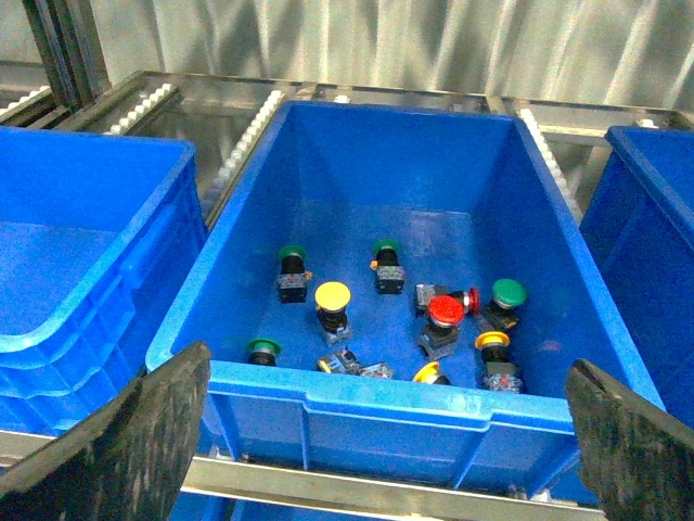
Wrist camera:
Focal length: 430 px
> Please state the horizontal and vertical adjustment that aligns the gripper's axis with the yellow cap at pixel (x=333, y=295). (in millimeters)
Left: 22 millimeters, then down: 209 millimeters
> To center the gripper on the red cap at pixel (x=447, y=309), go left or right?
Right
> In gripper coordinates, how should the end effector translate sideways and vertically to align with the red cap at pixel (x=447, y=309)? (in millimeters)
Right: 105 millimeters, then down: 214 millimeters
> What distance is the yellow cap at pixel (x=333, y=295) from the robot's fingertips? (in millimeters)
Roughly 398 millimeters
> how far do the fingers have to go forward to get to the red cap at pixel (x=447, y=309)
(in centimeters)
Roughly 31.7 centimeters
